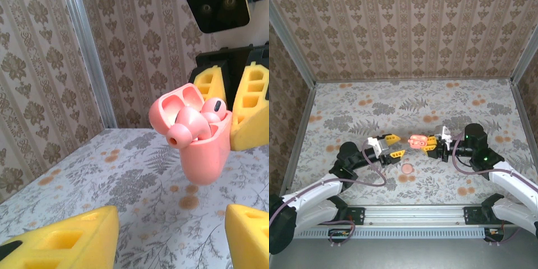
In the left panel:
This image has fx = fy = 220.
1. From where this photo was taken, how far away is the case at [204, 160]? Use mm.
Around 107 mm.
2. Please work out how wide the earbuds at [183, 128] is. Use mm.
It's about 20 mm across.
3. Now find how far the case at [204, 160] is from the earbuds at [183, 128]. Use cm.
About 2.1 cm, straight-line.
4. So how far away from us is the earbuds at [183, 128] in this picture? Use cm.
The camera is 9.8 cm from the earbuds at [183, 128].
